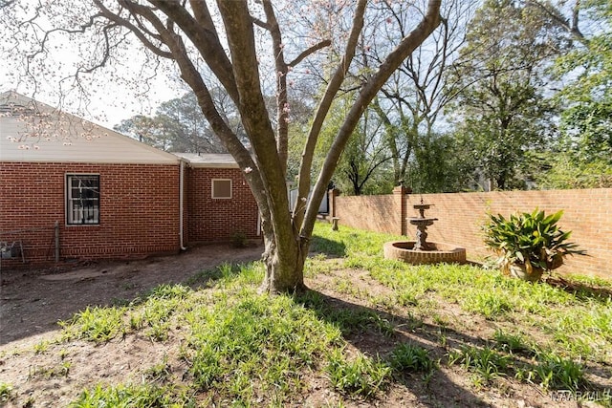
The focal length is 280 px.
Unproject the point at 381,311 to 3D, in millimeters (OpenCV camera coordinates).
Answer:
(945, 1361, 3473)

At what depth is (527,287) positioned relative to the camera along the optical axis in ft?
13.3

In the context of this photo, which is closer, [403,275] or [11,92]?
[403,275]

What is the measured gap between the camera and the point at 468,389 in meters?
2.14

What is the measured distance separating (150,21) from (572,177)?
866 centimetres

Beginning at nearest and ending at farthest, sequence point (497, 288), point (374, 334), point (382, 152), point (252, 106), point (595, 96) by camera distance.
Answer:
point (252, 106) < point (374, 334) < point (497, 288) < point (595, 96) < point (382, 152)

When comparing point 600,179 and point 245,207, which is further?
point 245,207

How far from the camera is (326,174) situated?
3.57 m

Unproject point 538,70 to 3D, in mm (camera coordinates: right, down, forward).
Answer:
(9903, -5694, 11727)

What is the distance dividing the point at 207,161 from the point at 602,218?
31.9ft

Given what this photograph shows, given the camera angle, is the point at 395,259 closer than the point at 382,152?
Yes

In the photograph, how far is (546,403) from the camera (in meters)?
1.97

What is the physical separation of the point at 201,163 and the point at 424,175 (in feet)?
30.3

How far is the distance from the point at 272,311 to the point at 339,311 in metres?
0.83

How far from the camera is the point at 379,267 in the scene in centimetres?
545

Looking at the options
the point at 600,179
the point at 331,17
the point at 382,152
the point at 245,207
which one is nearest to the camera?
the point at 331,17

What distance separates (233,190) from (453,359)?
8038mm

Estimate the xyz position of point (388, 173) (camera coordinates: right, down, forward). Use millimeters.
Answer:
(4472, -1654, 14906)

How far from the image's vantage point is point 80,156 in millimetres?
7168

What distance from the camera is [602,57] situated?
6223 mm

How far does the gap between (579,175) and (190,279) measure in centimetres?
844

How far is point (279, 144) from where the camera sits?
421cm

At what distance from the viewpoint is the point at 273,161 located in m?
2.74
